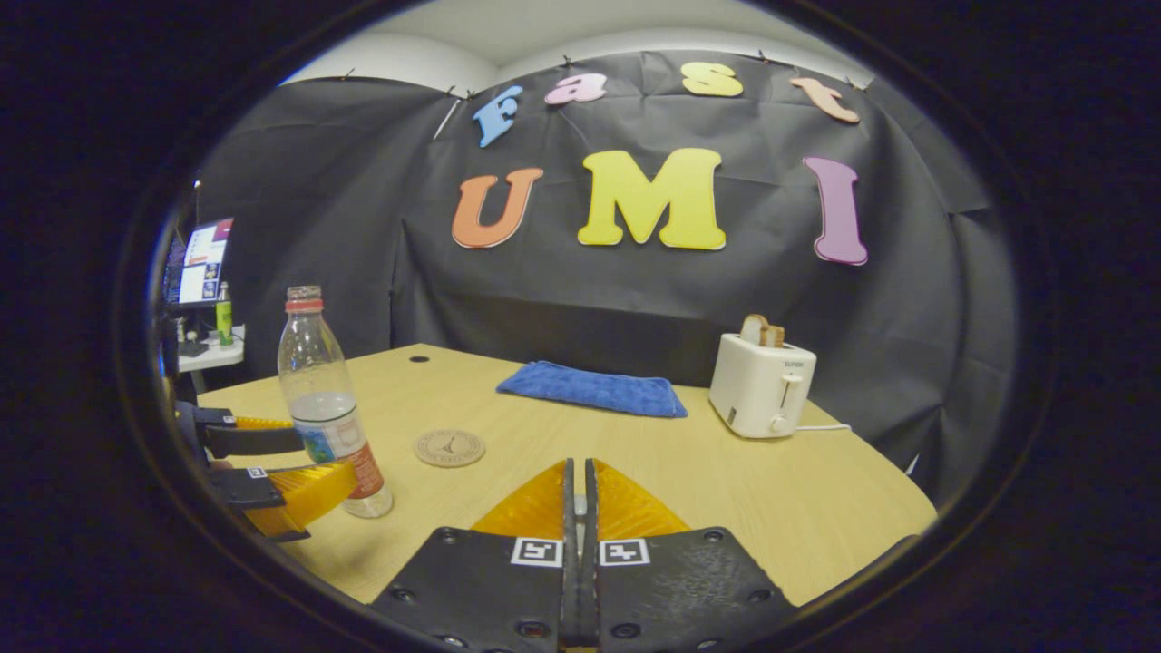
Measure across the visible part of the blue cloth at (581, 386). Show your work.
True size: about 34.8 cm
Opposite edges: (510, 376), (678, 400)
Size in pixels = sqrt((678 - 510)^2 + (400 - 376)^2) = 170 px
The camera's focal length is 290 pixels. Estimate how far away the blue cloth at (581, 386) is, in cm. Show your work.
Distance = focal length * true size / size in pixels = 290 * 34.8 / 170 = 59.4 cm
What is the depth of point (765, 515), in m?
0.198
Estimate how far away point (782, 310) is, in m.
0.518
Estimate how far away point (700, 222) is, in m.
0.568
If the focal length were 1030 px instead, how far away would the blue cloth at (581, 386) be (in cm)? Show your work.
Distance = focal length * true size / size in pixels = 1030 * 34.8 / 170 = 210.8 cm
